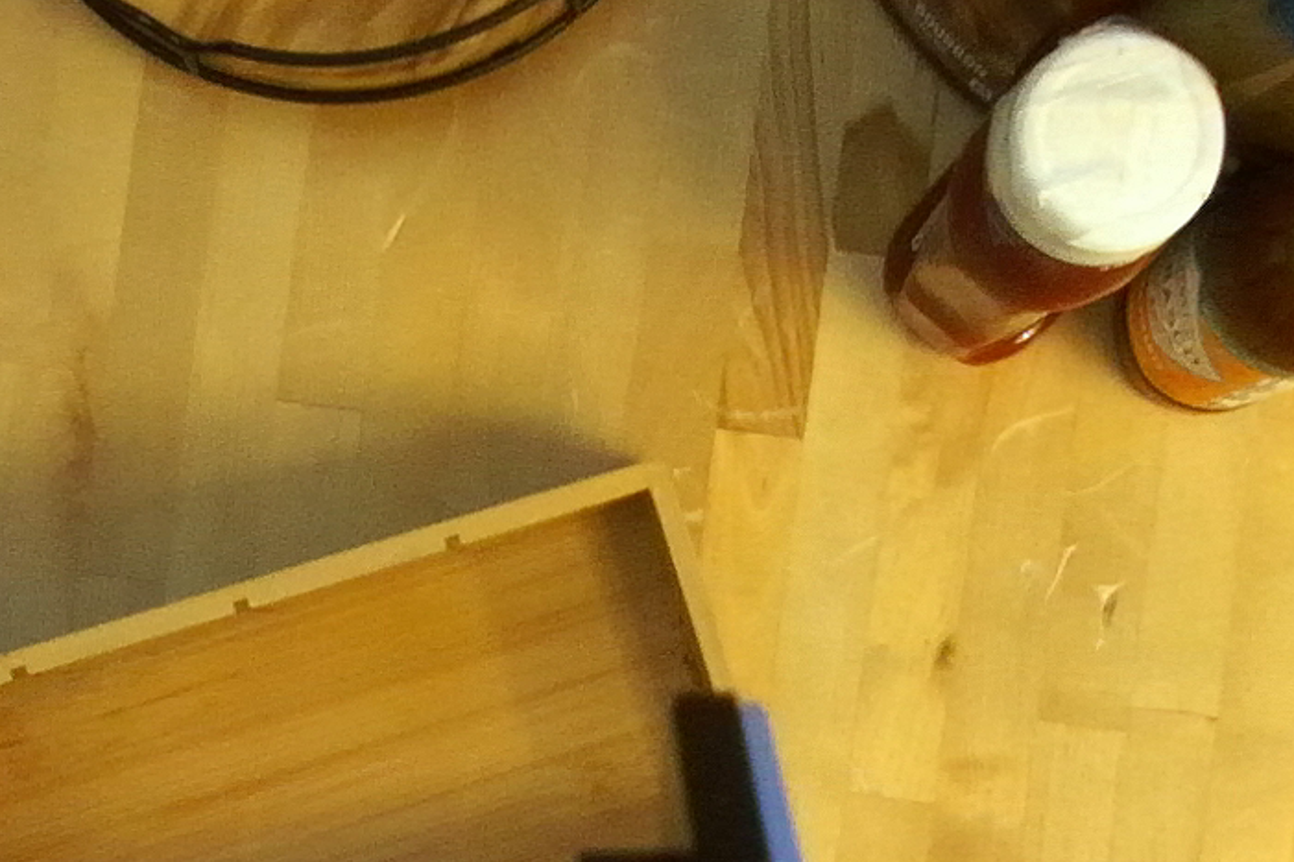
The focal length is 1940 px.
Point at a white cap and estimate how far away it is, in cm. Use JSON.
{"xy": [1108, 120], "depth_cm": 46.5}
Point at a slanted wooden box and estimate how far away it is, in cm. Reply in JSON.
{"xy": [198, 827], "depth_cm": 61.4}
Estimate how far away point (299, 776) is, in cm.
61.3
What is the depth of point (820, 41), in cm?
61.5
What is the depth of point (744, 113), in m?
0.616
